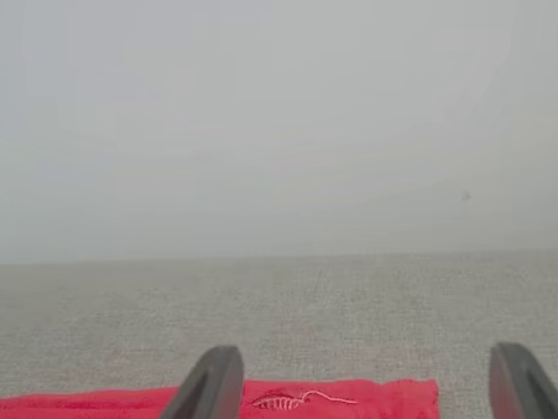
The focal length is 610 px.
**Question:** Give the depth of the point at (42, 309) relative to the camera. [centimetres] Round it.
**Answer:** 38 centimetres.

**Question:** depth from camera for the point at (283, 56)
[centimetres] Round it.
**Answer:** 51 centimetres.

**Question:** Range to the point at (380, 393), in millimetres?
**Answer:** 276 millimetres.

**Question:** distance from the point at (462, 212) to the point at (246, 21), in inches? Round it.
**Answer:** 10 inches.

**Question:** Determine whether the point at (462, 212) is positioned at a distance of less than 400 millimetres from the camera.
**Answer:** No.

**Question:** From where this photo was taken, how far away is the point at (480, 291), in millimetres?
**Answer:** 346 millimetres.

